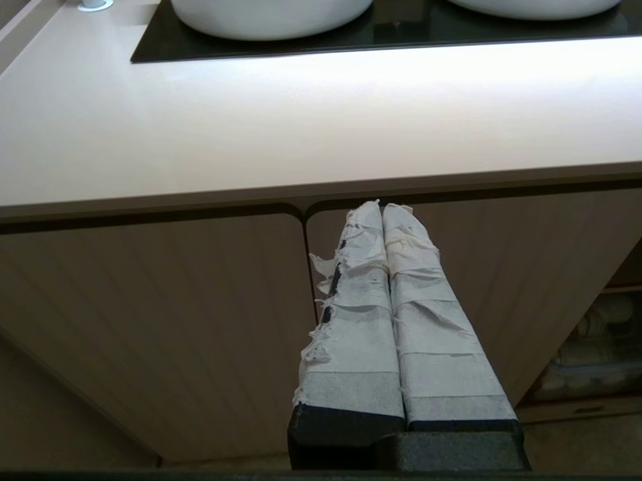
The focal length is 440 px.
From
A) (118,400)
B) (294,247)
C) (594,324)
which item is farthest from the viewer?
(594,324)

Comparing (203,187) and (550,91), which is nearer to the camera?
(203,187)

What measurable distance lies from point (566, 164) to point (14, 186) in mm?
570

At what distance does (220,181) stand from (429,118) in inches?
9.80

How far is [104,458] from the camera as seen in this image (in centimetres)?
94.6

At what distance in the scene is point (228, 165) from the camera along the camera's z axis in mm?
469

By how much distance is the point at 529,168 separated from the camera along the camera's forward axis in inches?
17.26

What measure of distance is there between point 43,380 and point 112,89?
20.95 inches

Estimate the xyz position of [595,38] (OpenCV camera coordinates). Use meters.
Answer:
(0.402, -0.297, 0.622)

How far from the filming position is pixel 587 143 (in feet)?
1.51

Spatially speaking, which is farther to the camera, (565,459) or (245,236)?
(565,459)

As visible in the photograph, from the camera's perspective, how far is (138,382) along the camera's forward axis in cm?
76.2

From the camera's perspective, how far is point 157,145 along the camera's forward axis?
503 mm

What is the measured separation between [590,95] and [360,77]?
28.8cm

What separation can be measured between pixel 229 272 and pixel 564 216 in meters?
0.40

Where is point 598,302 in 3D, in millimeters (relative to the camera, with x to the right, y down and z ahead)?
(699, 156, 1062)

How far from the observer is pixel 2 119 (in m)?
0.56

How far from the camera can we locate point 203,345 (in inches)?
26.39

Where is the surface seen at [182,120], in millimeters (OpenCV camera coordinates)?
(-165, -143, 532)

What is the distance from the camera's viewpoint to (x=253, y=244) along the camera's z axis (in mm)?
498

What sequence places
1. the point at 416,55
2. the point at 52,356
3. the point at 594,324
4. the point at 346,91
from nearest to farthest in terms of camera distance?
the point at 346,91 → the point at 416,55 → the point at 52,356 → the point at 594,324

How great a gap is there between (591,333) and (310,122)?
93.9 cm

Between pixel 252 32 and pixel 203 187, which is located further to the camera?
pixel 252 32
